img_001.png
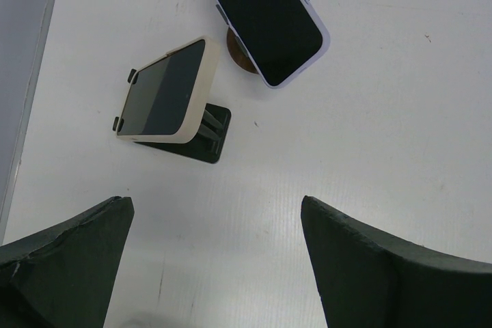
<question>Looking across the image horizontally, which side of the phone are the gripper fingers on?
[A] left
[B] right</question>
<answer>[B] right</answer>
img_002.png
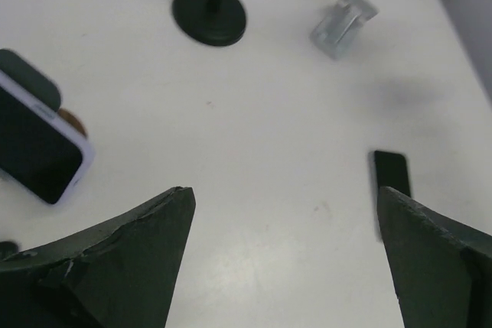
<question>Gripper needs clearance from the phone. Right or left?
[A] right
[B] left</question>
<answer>[A] right</answer>
